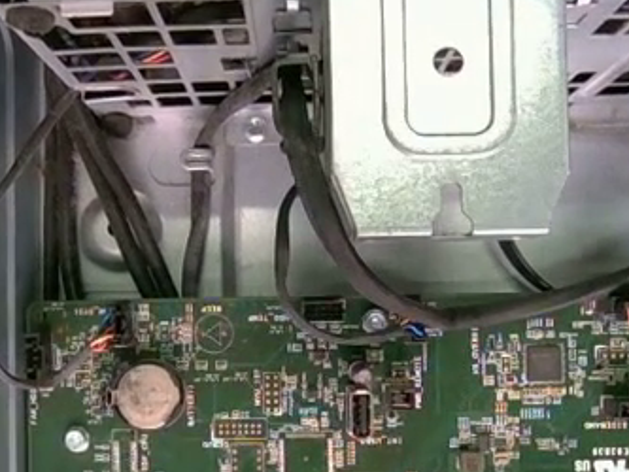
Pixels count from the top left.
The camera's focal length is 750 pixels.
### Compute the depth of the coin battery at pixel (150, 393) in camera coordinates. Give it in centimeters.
Estimated at 22.3 centimeters.

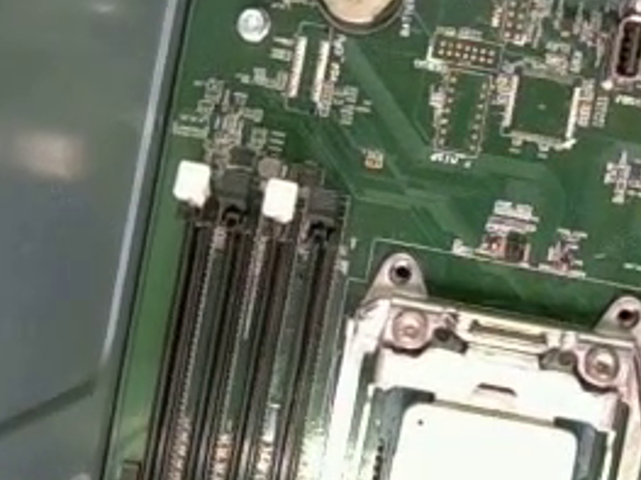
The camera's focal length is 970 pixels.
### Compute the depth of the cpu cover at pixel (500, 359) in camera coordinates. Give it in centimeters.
Estimated at 22.5 centimeters.

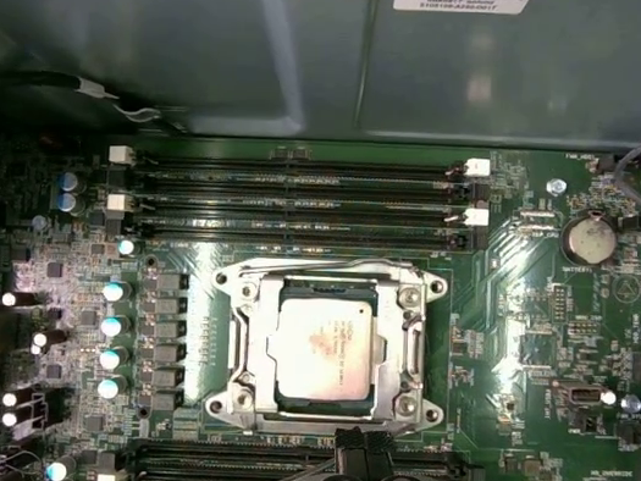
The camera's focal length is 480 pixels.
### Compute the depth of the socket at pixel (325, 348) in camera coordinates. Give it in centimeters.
Estimated at 20.2 centimeters.

